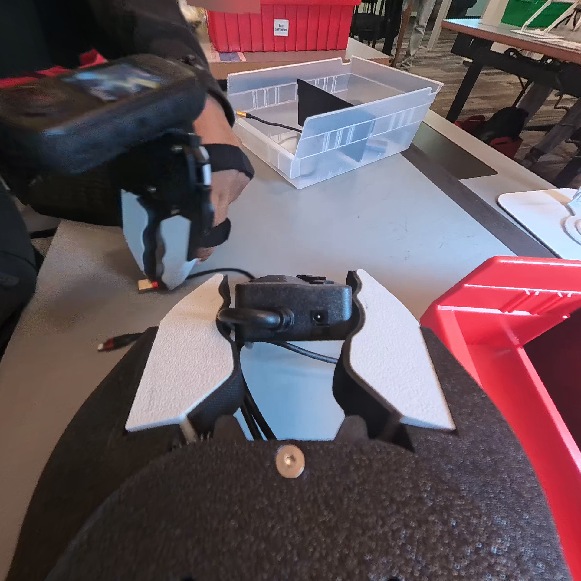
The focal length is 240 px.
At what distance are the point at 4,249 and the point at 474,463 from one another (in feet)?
1.312

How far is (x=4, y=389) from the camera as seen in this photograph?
7.83 inches

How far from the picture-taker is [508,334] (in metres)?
0.215

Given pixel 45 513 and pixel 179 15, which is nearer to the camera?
pixel 45 513

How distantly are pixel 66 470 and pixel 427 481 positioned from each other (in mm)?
74

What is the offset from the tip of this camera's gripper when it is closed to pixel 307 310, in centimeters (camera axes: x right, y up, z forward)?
(0.7, -1.6, -5.1)

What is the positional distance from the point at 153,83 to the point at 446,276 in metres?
0.316

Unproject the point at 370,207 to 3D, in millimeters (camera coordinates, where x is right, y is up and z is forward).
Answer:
(120, 124, 363)

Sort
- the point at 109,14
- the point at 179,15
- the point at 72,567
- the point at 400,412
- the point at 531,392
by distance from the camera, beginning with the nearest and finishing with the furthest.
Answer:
the point at 72,567, the point at 400,412, the point at 109,14, the point at 179,15, the point at 531,392

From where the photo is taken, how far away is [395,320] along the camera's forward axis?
0.303 feet

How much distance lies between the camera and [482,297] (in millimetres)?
183

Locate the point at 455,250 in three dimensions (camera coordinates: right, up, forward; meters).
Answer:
(0.211, 0.052, 0.312)

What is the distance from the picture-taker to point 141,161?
0.604 feet

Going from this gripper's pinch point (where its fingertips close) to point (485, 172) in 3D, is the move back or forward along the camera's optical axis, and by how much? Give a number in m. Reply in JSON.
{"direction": "forward", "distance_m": 0.288}

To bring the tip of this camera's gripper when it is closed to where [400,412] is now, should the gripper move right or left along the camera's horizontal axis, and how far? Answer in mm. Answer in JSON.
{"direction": "right", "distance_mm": 28}

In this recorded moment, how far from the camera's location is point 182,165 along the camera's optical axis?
17.5 centimetres

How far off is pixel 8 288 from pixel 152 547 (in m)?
0.330

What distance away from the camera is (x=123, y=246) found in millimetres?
300

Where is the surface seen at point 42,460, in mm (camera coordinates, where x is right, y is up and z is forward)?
(-175, -120, 172)

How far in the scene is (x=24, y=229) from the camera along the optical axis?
0.282m

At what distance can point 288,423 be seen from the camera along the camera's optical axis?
191 mm

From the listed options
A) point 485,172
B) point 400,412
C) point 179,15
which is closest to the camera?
point 400,412

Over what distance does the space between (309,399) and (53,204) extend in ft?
1.320

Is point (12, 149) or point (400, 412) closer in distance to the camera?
point (400, 412)

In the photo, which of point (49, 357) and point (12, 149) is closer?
point (12, 149)

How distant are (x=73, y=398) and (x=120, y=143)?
0.197m

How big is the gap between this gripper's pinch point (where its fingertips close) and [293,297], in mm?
53
